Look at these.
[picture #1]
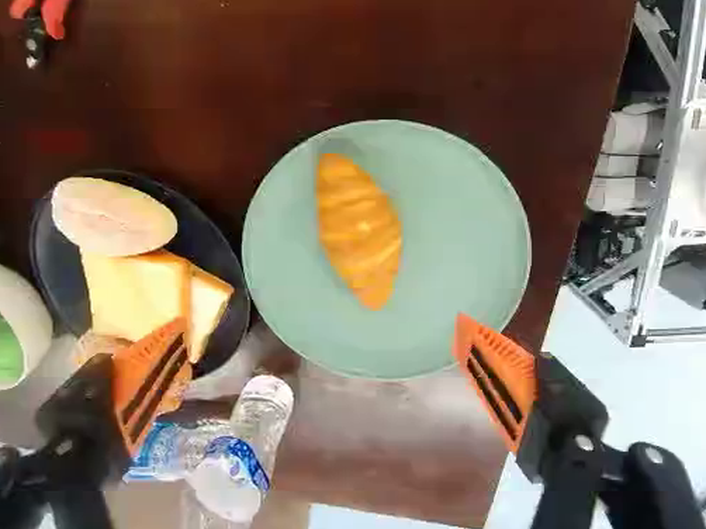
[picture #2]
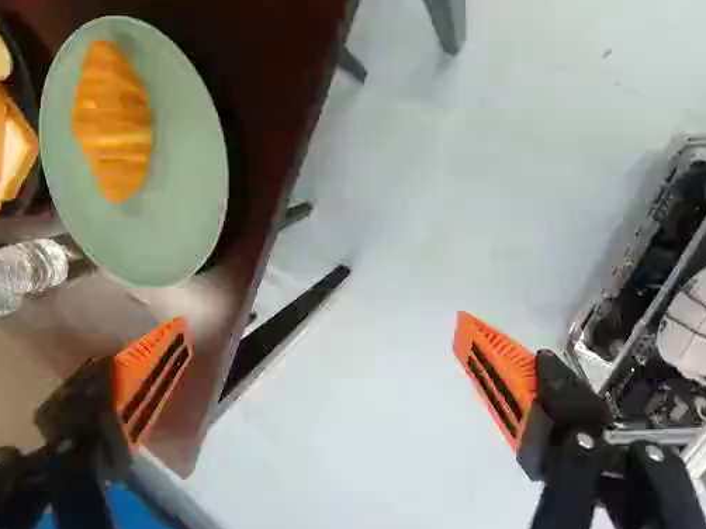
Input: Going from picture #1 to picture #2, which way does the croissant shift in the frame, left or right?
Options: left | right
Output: left
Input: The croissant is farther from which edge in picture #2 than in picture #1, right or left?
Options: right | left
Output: right
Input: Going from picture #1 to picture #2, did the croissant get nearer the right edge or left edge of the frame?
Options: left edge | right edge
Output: left edge
